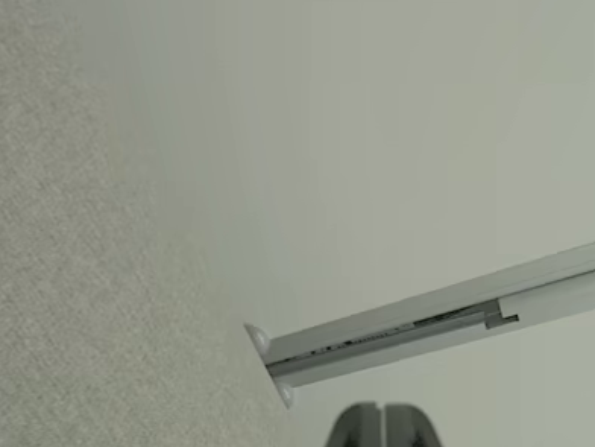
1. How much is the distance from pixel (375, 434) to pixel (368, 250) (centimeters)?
About 67 centimeters.
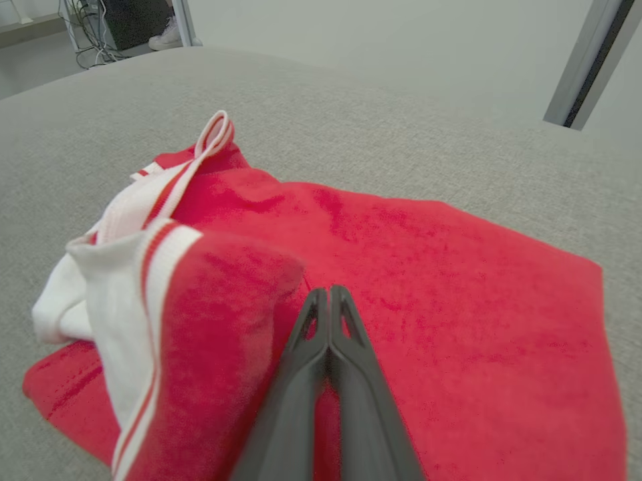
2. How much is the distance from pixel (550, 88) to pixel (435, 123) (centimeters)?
About 42 centimeters.
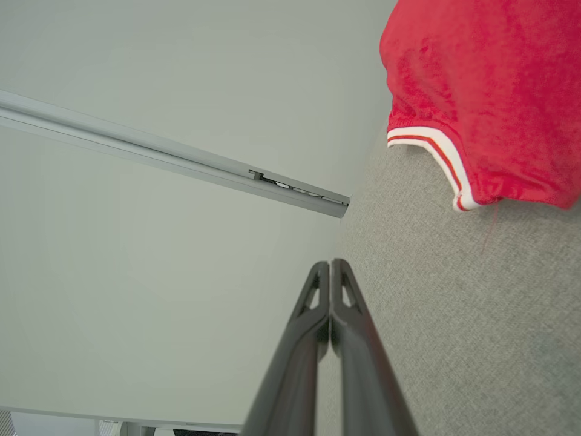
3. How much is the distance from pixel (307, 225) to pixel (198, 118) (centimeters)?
About 35 centimeters.
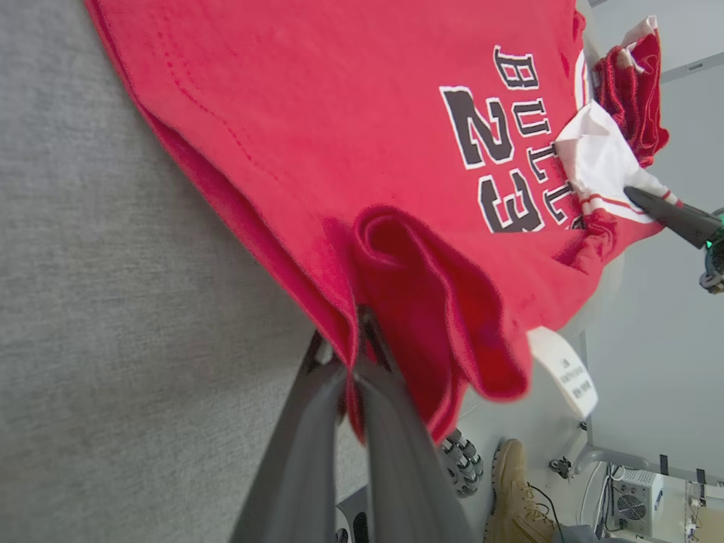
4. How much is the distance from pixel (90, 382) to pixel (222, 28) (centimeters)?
About 12 centimeters.
